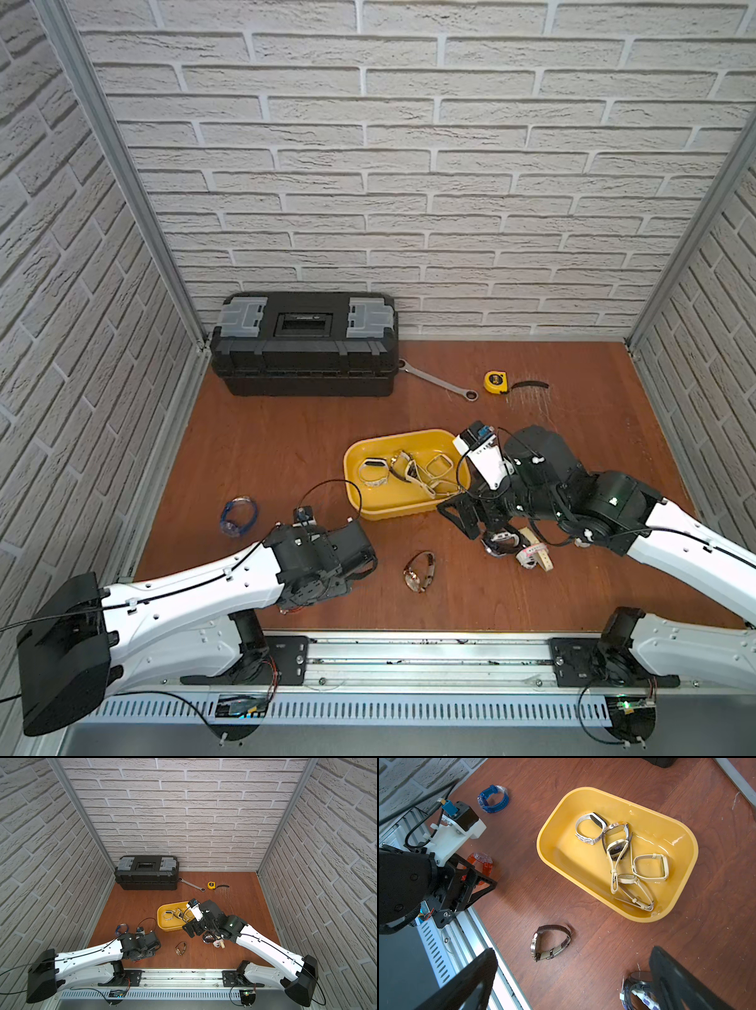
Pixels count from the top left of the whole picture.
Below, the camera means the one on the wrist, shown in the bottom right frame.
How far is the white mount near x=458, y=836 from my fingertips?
0.243 m
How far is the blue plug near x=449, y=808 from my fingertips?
0.255 m
